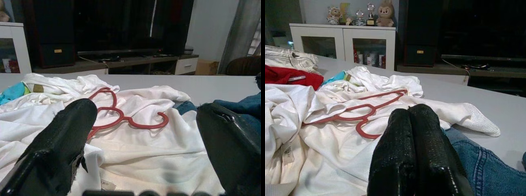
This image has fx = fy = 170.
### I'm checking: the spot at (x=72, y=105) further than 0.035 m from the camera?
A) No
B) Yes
B

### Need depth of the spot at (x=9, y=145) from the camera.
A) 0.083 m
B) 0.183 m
B

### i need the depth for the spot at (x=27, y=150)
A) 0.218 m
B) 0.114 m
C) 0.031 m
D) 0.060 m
D

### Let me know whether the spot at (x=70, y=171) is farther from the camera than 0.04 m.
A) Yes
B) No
A

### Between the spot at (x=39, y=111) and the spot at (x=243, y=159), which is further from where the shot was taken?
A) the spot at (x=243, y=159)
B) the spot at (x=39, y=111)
B

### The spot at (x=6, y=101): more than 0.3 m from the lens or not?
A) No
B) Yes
B

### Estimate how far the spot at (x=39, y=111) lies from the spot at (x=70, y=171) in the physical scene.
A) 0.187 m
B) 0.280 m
A

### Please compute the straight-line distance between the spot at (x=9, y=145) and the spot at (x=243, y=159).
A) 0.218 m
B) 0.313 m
A

